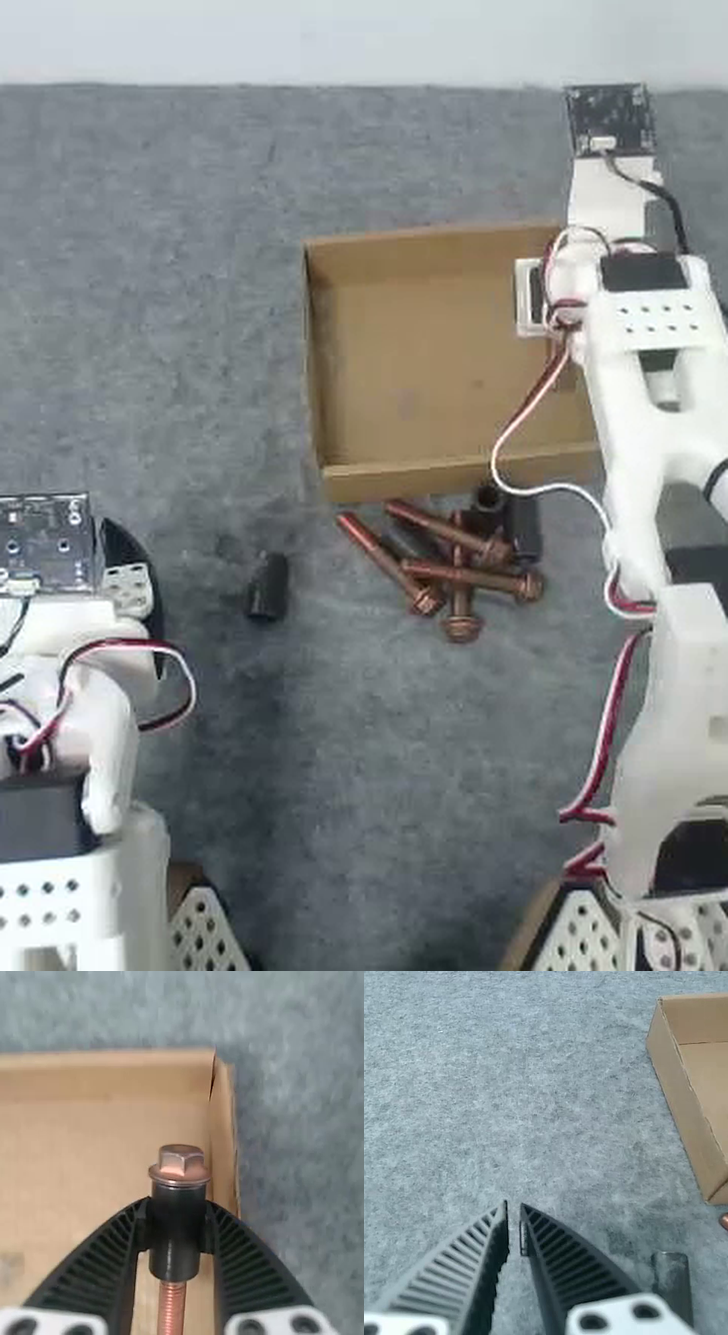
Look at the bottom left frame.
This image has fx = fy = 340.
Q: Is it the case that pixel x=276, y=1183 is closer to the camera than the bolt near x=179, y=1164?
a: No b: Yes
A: a: No
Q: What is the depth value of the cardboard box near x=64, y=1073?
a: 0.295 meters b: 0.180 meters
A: b: 0.180 meters
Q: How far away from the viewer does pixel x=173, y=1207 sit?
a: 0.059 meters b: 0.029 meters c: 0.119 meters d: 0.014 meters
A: c: 0.119 meters
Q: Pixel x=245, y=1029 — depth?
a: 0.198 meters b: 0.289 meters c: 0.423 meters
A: a: 0.198 meters
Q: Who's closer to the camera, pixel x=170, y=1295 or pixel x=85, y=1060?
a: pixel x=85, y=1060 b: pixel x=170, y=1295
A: b: pixel x=170, y=1295
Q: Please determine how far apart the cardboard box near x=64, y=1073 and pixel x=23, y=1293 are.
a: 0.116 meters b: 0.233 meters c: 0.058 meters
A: a: 0.116 meters
